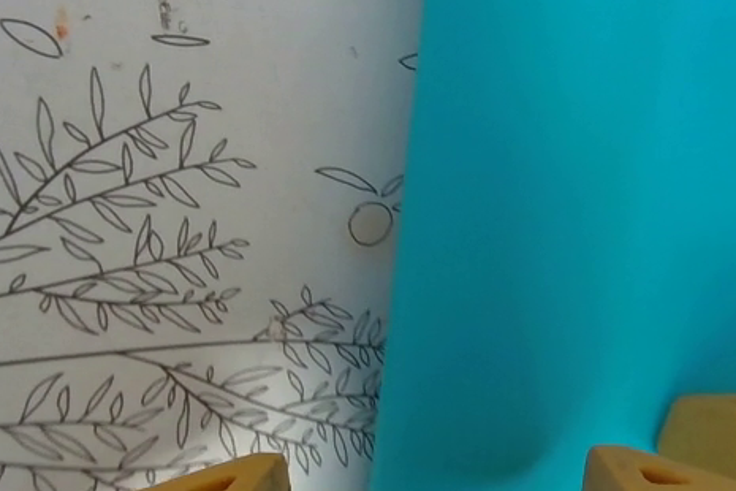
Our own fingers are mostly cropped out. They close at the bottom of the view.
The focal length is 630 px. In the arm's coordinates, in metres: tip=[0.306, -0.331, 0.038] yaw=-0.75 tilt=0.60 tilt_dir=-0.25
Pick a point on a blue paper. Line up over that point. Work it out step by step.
Blue paper: at (597, 132)
Where the gripper would land: (393, 441)
Error right in the image ≈ 0.041 m
Error up in the image ≈ 0.051 m
Image right, in the arm's axes = (cos(yaw), sin(yaw)) = (cos(-0.75), sin(-0.75)) = (0.732, -0.682)
Image up, in the arm's axes = (-sin(yaw), cos(yaw)) = (0.682, 0.732)
Move = error right · image right + error up · image up = 0.041 · (0.732, -0.682) + 0.051 · (0.682, 0.732) = (0.065, 0.009) m
Target = tip + move = (0.306, -0.331) + (0.065, 0.009) = (0.371, -0.322) m
Distance to move = √(0.065² + 0.009²) = 0.066 m
Lined up before moving (within 0.02 m)? 0.066 ≥ 0.02, so no
